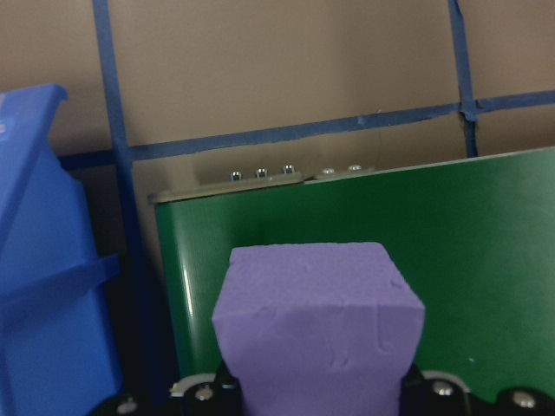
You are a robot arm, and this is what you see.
Pick the farther one: the belt seen at (452, 261) or the block seen at (316, 325).

the belt

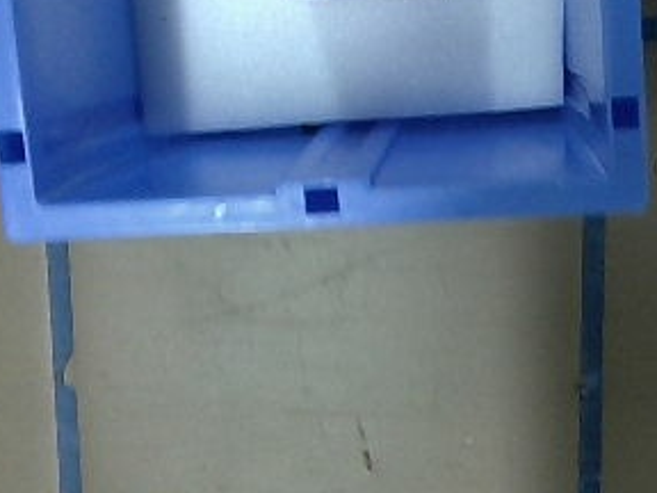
Pick the farther one: pixel (372, 12) or pixel (270, 275).

pixel (270, 275)

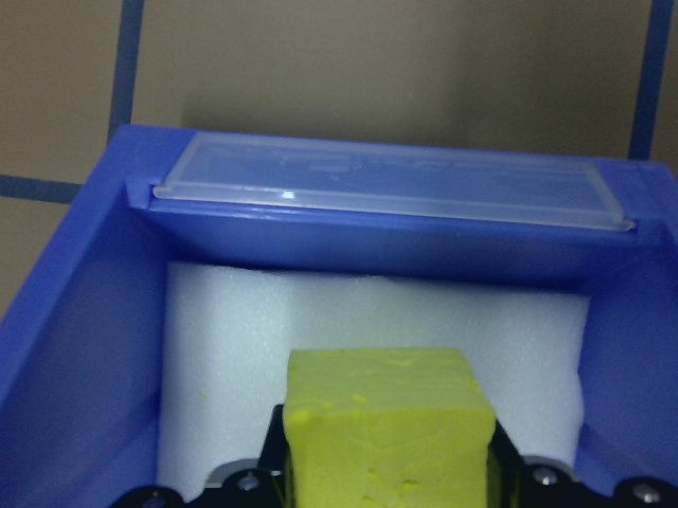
Pick the farther one: pixel (536, 293) or the block seen at (387, 429).

pixel (536, 293)

